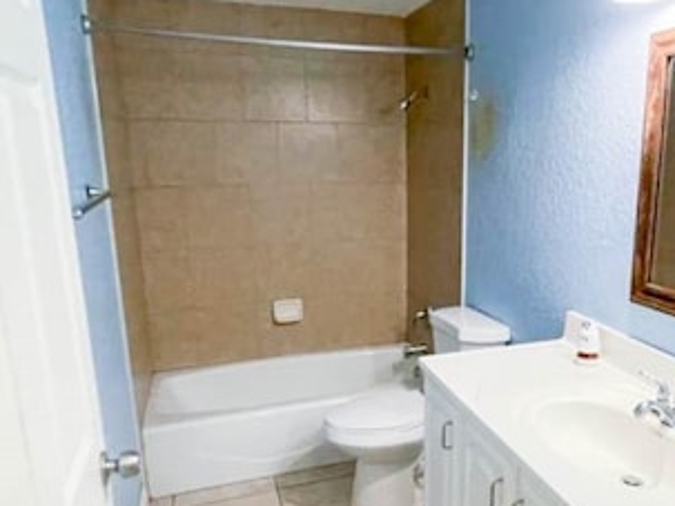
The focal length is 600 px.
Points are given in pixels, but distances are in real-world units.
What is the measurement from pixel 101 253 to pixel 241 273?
1.11 metres

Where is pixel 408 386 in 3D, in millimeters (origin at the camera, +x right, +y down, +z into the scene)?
(356, 650, 2869)

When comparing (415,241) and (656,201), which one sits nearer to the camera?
(656,201)

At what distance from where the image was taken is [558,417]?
1480 mm

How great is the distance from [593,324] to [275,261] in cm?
190

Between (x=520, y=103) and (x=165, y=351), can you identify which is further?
(x=165, y=351)

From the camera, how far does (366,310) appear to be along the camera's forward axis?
3.40m

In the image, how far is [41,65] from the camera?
1009 mm

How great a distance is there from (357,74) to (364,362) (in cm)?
153

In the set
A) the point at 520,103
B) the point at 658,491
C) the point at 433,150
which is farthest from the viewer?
the point at 433,150

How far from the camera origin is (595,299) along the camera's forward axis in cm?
175

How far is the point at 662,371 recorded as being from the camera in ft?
4.86

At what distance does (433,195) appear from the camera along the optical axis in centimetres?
293

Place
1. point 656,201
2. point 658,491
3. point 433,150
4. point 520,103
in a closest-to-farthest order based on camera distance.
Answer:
point 658,491 < point 656,201 < point 520,103 < point 433,150

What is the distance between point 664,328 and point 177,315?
2.37 meters

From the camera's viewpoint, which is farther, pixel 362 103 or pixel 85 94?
pixel 362 103

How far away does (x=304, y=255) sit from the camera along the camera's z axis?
129 inches

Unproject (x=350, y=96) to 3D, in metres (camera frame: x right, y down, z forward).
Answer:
(0.09, -0.79, 3.18)

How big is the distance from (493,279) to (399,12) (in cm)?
150

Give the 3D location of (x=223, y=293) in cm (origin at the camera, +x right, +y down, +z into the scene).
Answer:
(-56, 21, 323)

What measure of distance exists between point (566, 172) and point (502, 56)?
0.59m

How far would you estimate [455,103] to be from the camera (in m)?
2.62

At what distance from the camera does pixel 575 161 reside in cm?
182
